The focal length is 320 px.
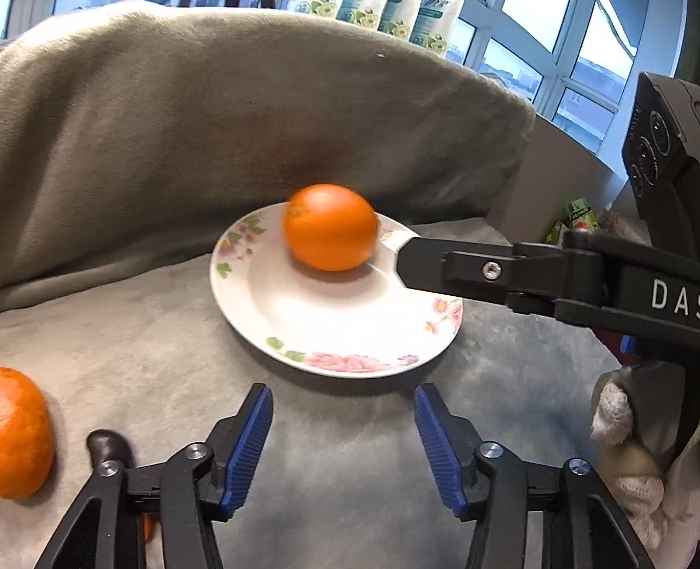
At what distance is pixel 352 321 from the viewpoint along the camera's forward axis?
22.1cm

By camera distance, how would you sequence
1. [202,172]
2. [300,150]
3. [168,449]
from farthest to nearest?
[300,150]
[202,172]
[168,449]

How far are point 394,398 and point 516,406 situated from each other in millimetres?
100

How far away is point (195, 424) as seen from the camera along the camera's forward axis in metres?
0.143

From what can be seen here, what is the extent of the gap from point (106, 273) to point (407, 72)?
29.7cm

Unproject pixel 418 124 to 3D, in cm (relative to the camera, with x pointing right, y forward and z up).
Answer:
(6.5, 26.7, 15.3)

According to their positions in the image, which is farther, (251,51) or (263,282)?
(263,282)

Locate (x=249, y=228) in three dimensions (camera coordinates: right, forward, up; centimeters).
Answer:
(-7.8, 23.4, 4.4)

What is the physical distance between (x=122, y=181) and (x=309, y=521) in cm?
22.8

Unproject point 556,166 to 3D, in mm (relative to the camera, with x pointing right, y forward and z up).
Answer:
(380, 461, 226)

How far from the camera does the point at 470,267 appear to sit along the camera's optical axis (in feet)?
0.303

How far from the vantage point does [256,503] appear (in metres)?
0.121

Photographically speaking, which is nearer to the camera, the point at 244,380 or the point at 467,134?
the point at 244,380

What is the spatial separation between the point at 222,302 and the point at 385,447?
125mm

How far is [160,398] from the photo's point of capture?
0.480ft

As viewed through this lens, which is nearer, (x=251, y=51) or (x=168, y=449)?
(x=168, y=449)

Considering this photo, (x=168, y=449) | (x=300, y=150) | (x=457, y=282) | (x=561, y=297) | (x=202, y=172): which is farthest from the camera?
(x=300, y=150)

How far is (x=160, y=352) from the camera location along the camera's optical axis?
0.167 meters

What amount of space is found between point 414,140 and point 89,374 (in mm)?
326

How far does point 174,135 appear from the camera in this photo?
161 mm

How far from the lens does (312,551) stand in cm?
10.8

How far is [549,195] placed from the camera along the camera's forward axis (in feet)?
1.709

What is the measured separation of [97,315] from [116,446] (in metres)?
0.108
